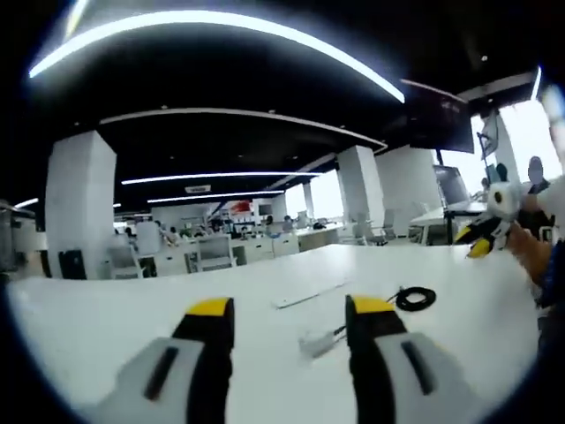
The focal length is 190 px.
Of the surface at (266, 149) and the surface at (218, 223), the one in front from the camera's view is the surface at (266, 149).
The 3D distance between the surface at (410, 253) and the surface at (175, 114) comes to 3.26 metres.
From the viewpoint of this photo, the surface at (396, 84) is 1.84 metres away.
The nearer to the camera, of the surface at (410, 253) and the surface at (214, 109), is the surface at (410, 253).
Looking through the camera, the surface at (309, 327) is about 0.33 metres away.
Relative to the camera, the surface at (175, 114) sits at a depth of 2.25 metres.
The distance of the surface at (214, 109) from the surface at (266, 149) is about 2.01 metres.
